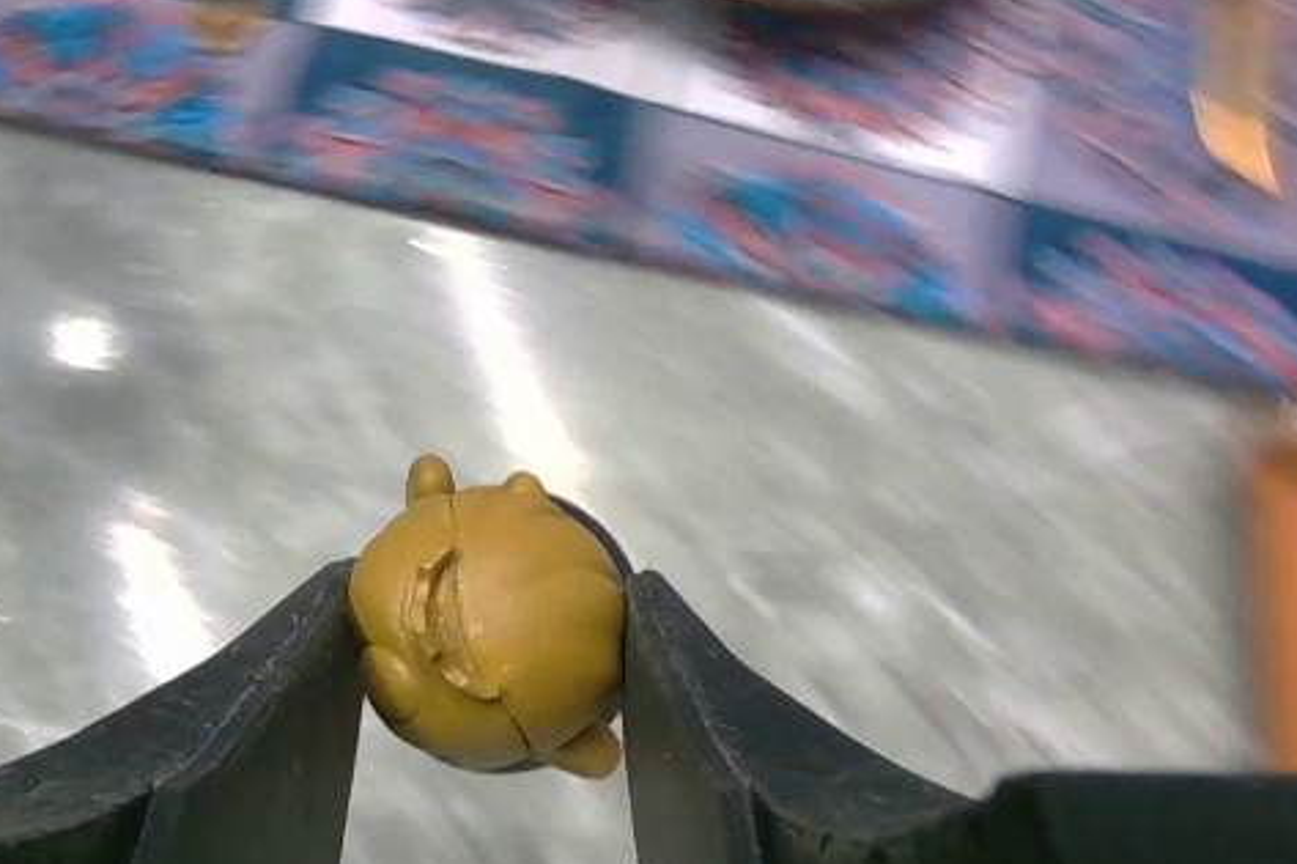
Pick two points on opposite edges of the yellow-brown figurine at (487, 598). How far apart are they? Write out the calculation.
True span: about 3.4 cm
Opposite edges: (481, 773), (492, 485)
Apparent span = sqrt((492 - 481)^2 + (773 - 485)^2) = 288 px
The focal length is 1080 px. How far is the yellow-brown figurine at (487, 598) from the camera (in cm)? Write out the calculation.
Distance = focal length * true span / apparent span = 1080 * 3.4 / 288 = 12.8 cm
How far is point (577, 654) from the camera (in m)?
0.123
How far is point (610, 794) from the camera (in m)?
0.303
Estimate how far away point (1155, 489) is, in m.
0.327
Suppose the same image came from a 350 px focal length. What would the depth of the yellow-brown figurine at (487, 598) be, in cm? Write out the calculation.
Distance = focal length * true span / apparent span = 350 * 3.4 / 288 = 4.1 cm
